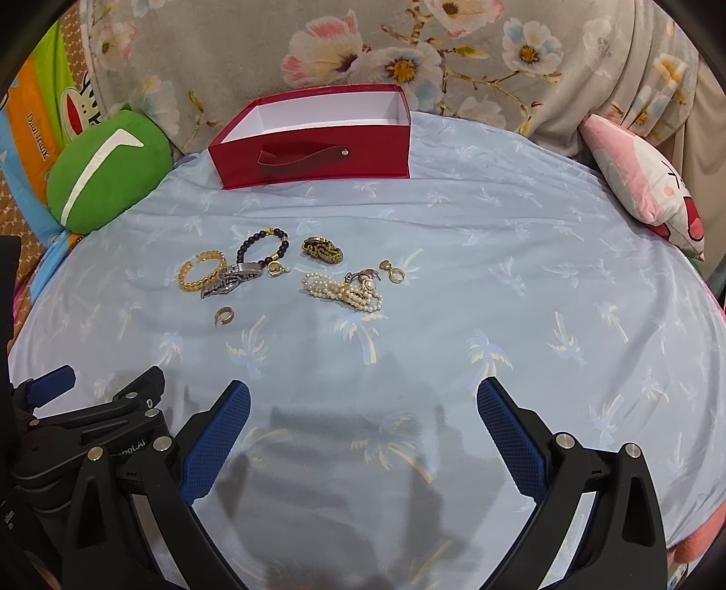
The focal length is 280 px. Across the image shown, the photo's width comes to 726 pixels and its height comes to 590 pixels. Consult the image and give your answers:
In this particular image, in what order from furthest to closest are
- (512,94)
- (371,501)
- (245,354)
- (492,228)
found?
(512,94) → (492,228) → (245,354) → (371,501)

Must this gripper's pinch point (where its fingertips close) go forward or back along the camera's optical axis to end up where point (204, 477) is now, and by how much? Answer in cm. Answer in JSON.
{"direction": "back", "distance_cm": 6.5}

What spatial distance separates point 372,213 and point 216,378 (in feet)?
0.822

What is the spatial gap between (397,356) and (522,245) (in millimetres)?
212

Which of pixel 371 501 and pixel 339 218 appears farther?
pixel 339 218

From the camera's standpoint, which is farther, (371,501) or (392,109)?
(392,109)

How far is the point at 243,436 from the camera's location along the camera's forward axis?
16.0 centimetres

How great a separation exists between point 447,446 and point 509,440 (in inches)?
3.38

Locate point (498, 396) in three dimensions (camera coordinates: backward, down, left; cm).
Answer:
(-9.3, 3.4, -5.0)

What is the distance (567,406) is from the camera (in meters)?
0.161

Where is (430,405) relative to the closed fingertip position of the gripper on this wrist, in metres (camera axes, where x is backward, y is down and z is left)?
(-0.044, 0.029, -0.042)

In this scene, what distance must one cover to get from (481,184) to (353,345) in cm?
35.2

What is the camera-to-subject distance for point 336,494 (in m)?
0.137

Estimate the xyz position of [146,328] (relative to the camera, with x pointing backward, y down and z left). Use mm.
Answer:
(-221, 24, 220)

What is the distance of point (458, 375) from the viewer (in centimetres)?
18.7

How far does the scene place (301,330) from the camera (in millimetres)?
218

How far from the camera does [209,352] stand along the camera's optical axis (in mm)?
204

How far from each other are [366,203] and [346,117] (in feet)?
1.098

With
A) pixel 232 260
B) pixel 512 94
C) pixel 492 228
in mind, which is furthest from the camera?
pixel 512 94

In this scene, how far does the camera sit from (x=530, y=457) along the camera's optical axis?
64 mm

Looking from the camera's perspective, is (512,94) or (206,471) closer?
(206,471)

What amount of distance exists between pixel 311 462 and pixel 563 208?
49.8 centimetres

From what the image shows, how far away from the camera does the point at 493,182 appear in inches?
16.00

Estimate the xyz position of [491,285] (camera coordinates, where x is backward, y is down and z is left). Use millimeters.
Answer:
(-246, -19, -119)

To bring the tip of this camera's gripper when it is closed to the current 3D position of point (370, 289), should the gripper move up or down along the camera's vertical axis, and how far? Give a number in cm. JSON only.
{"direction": "up", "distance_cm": 5.0}

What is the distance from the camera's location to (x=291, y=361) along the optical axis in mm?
200

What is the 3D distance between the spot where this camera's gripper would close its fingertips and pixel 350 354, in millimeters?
74
